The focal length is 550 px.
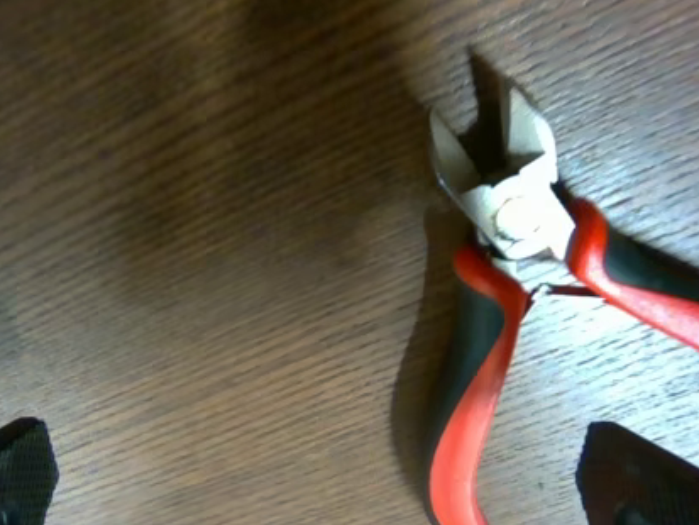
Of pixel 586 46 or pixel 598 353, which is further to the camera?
pixel 598 353

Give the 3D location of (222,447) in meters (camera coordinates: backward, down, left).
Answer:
(-0.125, 0.042, 0.029)

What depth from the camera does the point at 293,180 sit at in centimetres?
9.5

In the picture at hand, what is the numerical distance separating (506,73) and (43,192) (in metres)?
0.081

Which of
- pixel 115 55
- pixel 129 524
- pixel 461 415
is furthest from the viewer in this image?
pixel 129 524

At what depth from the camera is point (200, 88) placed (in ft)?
0.284

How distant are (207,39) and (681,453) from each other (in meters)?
0.138

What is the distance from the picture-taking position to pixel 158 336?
0.357ft

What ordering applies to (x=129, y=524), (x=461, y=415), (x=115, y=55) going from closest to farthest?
1. (x=115, y=55)
2. (x=461, y=415)
3. (x=129, y=524)

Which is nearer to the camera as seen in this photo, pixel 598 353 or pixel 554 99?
pixel 554 99

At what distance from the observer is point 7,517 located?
80 millimetres

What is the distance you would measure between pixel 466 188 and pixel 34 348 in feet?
0.295

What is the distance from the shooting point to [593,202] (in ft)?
0.313

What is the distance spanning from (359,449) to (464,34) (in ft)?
0.296

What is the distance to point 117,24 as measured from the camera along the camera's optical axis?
0.265 feet

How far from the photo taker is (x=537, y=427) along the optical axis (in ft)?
0.420

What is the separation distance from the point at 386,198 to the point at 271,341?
0.123 ft

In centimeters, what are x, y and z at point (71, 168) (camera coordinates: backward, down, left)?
(-9.1, -1.6, 4.8)

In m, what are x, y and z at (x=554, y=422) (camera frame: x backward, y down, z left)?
(-0.128, 0.036, -0.046)

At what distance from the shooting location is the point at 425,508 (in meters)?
0.127

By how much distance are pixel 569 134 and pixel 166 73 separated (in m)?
0.068

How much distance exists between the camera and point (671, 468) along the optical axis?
0.077 metres

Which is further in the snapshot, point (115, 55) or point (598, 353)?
point (598, 353)
